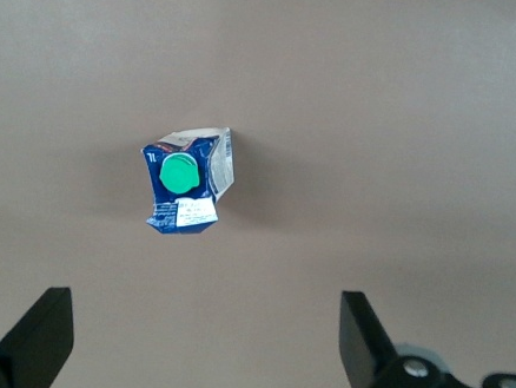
(1) Should the hand be moved left or right to match up with the milk seen at <185, 182>?
Solution: left
(2) how far do the fingers have to go forward to get to the milk seen at <185, 182>
Answer in inches.
Solution: 8.7 inches
